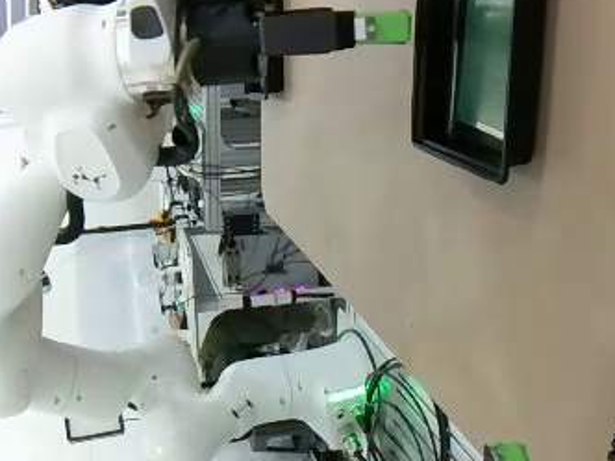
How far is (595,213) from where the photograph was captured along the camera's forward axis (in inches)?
14.78

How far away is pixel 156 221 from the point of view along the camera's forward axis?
284.4cm

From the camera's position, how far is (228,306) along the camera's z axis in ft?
9.709

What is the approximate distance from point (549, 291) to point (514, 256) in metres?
0.047

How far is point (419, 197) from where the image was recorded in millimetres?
599

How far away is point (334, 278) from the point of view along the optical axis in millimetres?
834

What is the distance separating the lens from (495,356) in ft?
1.614

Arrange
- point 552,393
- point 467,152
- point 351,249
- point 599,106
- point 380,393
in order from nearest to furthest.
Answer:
point 599,106
point 552,393
point 467,152
point 351,249
point 380,393

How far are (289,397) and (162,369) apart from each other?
0.212m

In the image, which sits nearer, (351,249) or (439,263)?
(439,263)

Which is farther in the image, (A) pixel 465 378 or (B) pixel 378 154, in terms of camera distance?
(B) pixel 378 154

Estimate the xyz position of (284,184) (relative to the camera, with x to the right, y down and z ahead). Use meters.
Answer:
(-0.035, -0.071, 1.021)

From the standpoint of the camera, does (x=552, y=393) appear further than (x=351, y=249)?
No

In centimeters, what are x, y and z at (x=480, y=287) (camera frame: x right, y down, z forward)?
(13.5, 4.3, 50.9)

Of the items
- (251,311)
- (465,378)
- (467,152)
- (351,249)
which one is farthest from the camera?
(251,311)

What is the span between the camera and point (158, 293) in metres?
2.717

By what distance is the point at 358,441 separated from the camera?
3.532 feet

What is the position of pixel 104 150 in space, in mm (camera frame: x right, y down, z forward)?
(-162, -66, 521)

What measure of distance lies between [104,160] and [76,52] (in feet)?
0.297

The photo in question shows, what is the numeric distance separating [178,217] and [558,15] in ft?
8.429

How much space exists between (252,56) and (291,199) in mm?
491

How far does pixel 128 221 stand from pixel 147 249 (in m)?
0.227

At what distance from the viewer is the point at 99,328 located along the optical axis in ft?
8.516
